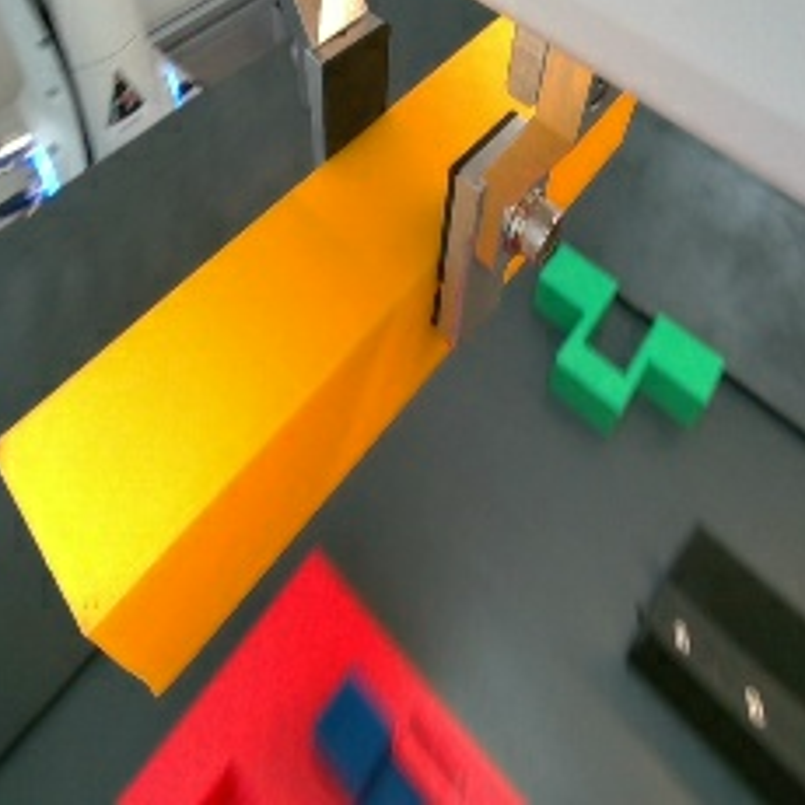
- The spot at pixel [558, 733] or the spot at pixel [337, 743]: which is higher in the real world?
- The spot at pixel [337, 743] is higher.
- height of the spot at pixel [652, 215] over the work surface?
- It's 5.2 cm up.
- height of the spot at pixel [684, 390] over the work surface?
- It's 2.6 cm up.
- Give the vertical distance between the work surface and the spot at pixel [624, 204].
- It's 4.9 cm up.
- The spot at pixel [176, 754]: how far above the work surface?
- It's 5.6 cm up.
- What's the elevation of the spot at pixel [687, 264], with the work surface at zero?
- It's 4.0 cm up.
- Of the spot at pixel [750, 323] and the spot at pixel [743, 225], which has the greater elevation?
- It's the spot at pixel [743, 225].
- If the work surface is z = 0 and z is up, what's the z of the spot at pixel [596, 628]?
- It's 0.0 cm up.
